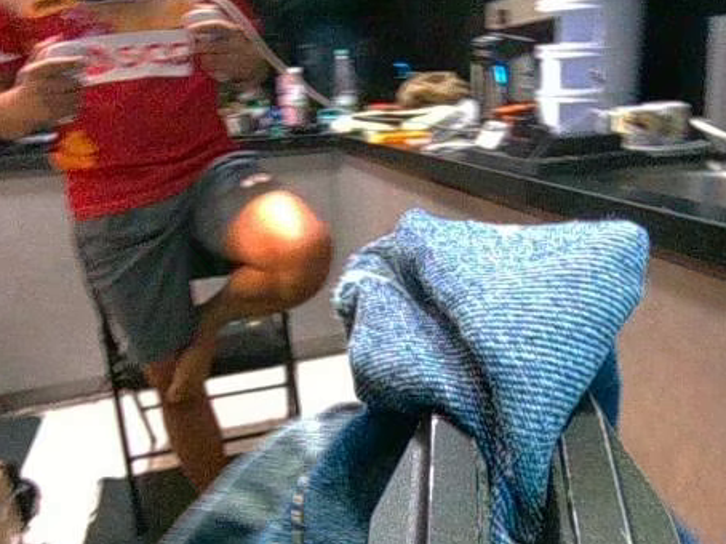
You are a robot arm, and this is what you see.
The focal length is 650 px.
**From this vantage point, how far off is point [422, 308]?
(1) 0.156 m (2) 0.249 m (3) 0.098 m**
3

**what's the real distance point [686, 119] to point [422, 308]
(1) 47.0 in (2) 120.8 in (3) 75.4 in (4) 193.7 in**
1

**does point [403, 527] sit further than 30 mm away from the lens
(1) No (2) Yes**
2

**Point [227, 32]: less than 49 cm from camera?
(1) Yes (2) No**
2

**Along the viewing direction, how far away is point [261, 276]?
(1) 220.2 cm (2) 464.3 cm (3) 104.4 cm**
3

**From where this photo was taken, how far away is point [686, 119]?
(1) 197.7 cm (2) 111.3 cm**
2

